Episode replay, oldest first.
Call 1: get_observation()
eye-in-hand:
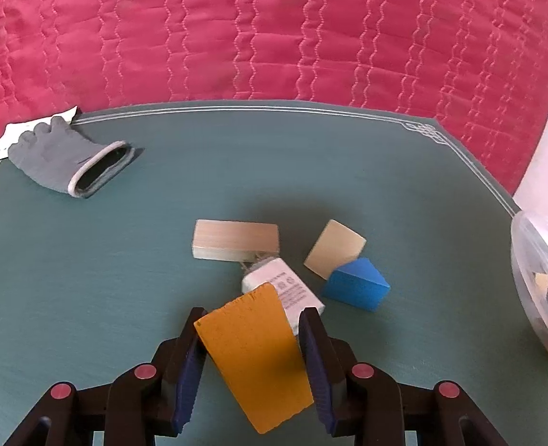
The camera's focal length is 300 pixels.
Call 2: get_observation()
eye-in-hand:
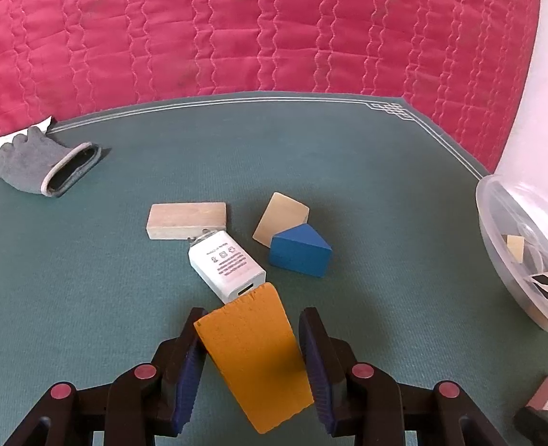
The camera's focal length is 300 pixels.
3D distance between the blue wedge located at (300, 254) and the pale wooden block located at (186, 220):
8.7 cm.
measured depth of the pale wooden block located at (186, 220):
21.0 cm.
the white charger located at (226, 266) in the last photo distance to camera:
17.4 cm.
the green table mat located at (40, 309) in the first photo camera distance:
15.2 cm.
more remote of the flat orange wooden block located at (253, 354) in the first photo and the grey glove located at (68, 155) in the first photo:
The grey glove.
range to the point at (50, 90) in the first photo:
33.0 cm.
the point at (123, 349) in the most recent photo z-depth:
14.7 cm.
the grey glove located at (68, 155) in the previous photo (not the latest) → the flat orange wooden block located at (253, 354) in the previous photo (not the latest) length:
29.7 cm.
